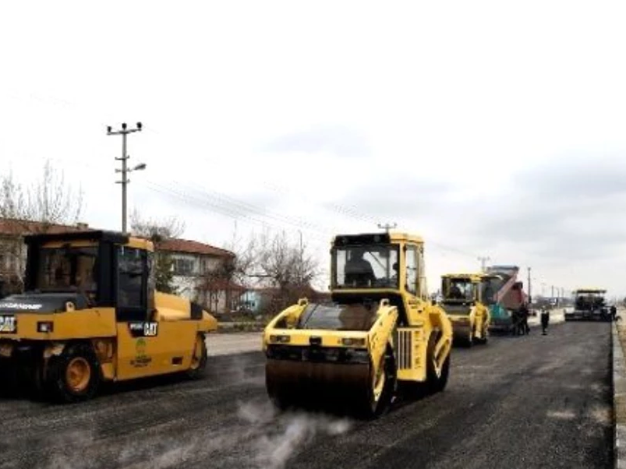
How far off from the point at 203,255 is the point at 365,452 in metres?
61.1

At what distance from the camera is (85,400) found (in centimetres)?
1151

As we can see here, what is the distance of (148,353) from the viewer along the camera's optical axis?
13202 mm

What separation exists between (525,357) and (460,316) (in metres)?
4.37

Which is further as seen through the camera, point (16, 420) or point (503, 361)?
point (503, 361)

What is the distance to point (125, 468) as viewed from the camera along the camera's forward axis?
275 inches

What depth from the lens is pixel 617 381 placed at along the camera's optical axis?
1383 centimetres

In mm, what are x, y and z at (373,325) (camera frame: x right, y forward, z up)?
(849, 10235, -1292)

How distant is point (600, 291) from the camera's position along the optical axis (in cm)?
5185

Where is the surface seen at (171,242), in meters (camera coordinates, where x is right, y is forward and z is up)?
(-12.54, 63.18, -0.73)

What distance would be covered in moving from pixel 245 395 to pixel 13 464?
5492 millimetres

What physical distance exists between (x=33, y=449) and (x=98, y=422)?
5.57 feet

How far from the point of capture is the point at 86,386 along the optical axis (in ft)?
38.4

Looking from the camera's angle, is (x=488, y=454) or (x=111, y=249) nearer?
(x=488, y=454)

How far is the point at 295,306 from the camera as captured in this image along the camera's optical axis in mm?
11602

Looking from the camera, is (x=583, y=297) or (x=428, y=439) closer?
(x=428, y=439)

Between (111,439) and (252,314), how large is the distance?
48723mm

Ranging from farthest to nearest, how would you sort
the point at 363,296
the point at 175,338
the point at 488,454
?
the point at 175,338 > the point at 363,296 > the point at 488,454

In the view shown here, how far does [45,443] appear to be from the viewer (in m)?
8.14

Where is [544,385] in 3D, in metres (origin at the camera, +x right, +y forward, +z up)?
(4.46, 14.06, -2.92)

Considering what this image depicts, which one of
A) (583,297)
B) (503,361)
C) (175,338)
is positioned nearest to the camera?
(175,338)

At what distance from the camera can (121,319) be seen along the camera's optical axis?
12.5 m

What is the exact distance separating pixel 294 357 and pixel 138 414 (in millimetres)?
2410
